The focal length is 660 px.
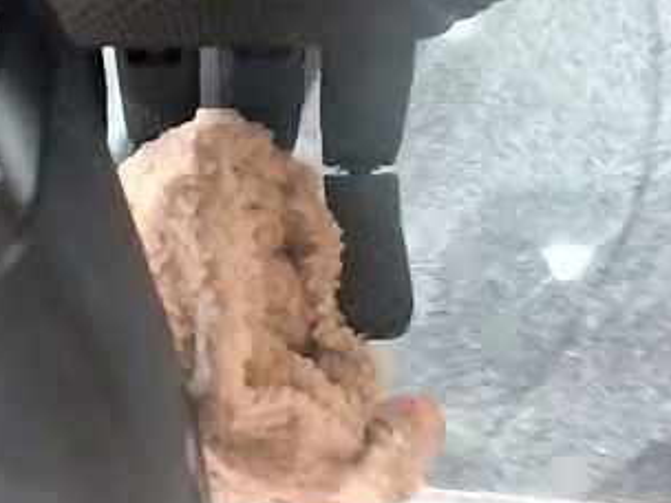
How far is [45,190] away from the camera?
57 millimetres

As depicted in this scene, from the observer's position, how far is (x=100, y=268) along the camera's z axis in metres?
0.07

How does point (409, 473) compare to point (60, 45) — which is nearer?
point (60, 45)

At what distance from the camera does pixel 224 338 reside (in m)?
0.10

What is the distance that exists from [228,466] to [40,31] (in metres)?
0.07

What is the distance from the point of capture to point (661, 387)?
1.659 ft

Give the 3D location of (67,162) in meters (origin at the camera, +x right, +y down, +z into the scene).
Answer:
(-0.025, -0.009, 0.060)

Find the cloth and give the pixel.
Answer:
(263, 318)

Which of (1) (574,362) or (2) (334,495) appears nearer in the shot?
(2) (334,495)

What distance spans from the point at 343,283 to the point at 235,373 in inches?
1.48

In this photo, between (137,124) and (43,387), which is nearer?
(43,387)

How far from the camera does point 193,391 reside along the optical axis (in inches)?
3.86

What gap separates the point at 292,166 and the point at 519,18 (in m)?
0.48

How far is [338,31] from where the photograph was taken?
0.264 ft

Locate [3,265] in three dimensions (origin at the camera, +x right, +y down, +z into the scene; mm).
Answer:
(-29, 1, 55)

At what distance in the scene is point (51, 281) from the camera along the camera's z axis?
5.9 centimetres

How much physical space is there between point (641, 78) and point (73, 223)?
0.52 m

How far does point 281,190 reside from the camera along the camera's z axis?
4.80 inches
